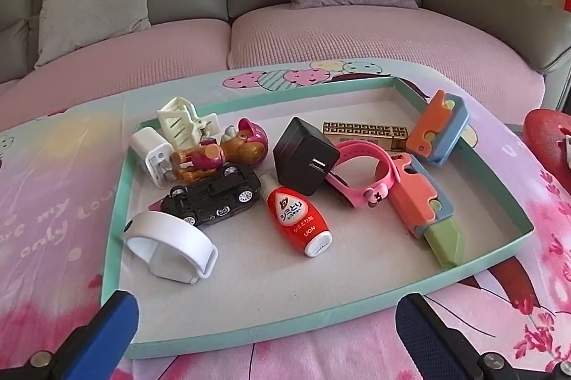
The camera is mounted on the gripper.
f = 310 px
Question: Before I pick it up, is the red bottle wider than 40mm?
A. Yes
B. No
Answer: B

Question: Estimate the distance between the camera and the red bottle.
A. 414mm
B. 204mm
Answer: B

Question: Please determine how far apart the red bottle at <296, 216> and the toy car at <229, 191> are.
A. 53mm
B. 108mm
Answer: A

